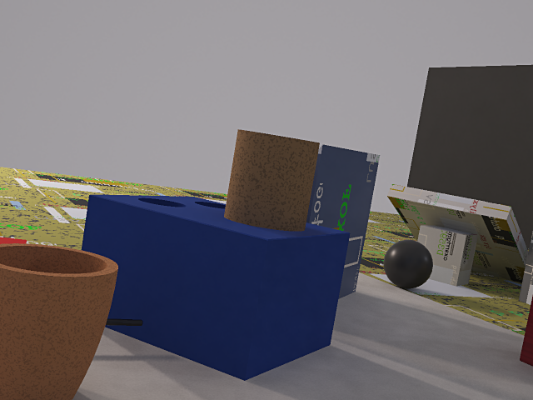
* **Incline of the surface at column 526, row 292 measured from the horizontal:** 90 deg
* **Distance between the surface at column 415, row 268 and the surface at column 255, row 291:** 30.1 centimeters
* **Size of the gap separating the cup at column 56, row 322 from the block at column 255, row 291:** 5.7 centimeters
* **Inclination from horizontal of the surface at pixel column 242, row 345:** 90 deg
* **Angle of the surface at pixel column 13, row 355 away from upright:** 12 deg
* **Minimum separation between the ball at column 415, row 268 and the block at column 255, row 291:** 20.5 centimeters
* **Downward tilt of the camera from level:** 5 deg
